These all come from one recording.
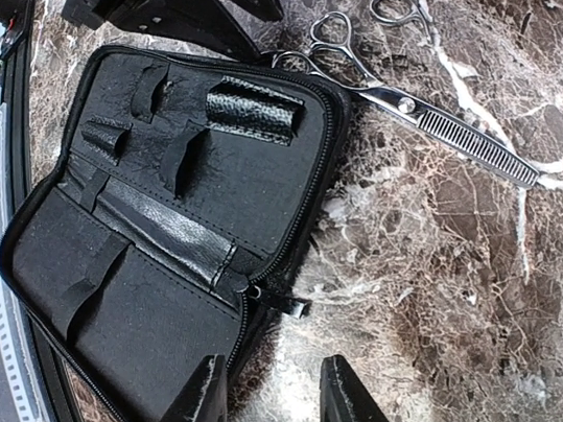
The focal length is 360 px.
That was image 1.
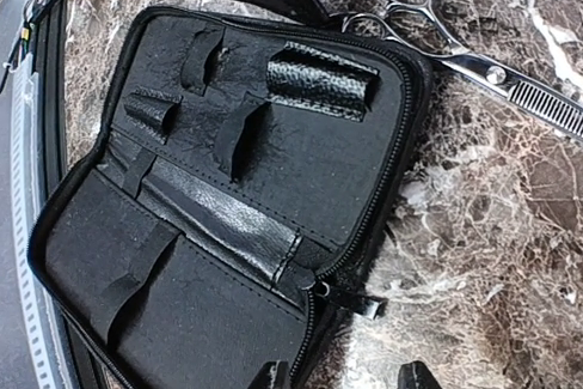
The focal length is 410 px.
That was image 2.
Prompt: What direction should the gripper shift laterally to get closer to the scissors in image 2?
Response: right

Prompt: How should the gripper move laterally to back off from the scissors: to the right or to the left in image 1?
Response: left

